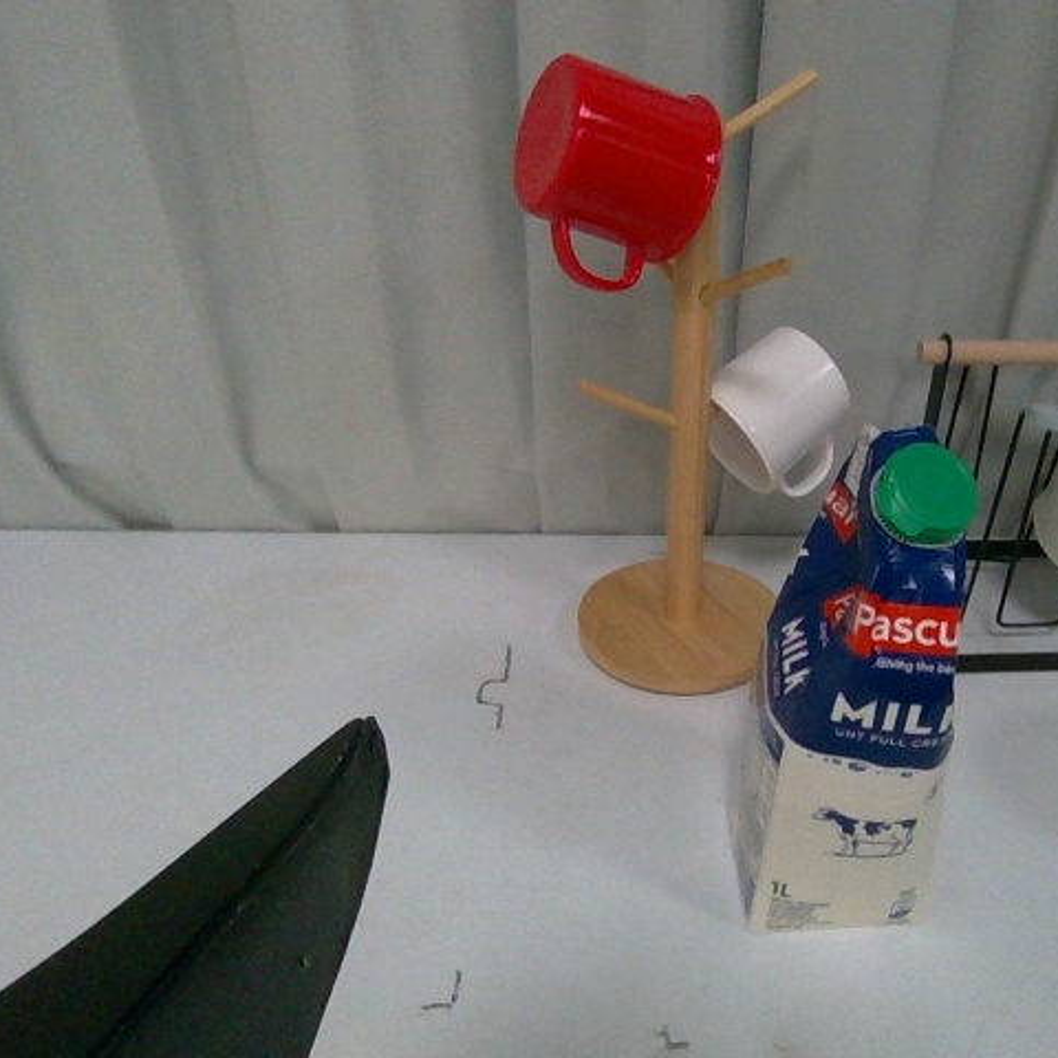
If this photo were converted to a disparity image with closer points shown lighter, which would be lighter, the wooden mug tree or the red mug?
the red mug
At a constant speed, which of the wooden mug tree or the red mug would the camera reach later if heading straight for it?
the wooden mug tree
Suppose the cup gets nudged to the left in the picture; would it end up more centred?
yes
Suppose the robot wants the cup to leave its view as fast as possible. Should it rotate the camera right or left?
left
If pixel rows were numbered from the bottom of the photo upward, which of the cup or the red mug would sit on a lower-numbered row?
the cup
